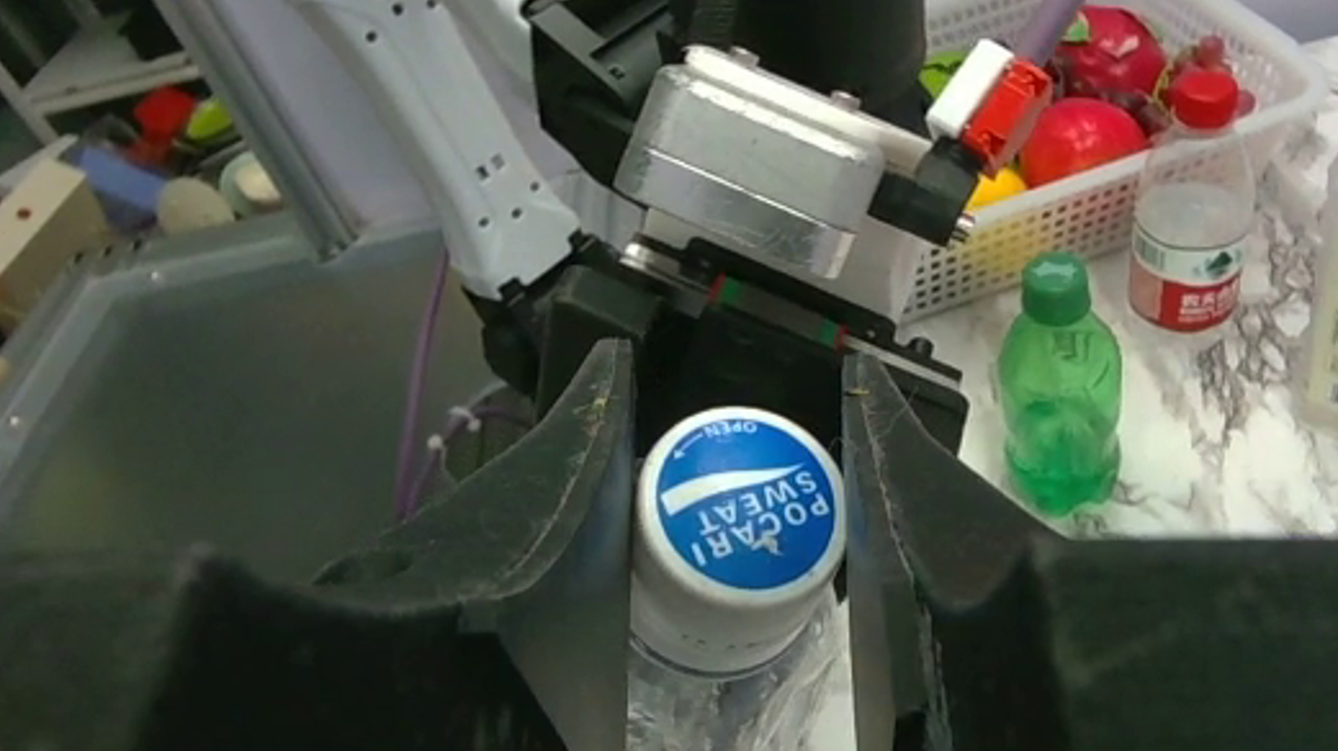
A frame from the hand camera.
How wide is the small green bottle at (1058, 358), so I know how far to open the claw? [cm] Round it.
That'd be about 6 centimeters.

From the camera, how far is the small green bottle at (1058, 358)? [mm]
476 millimeters from the camera.

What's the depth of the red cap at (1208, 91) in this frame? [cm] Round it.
Its depth is about 52 centimeters.

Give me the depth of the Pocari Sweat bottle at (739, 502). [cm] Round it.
Looks like 12 centimeters.

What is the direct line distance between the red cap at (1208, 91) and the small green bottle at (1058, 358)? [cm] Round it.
roughly 16 centimeters

